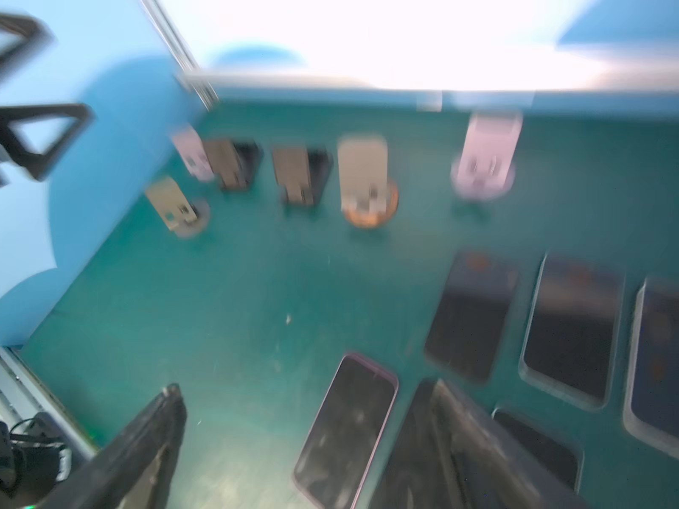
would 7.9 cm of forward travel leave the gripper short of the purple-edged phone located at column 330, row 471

yes

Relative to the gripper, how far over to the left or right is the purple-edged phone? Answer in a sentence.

The lateral offset of the purple-edged phone from the gripper fingertips is 3.2 cm right.

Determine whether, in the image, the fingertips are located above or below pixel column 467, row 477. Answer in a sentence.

The fingertips appear above pixel column 467, row 477 in the image.

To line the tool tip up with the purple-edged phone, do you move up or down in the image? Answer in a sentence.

In the camera picture, the vertical way to aim at the purple-edged phone is down.

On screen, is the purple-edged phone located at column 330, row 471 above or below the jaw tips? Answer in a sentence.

The purple-edged phone located at column 330, row 471 appears below the jaw tips in the shot.

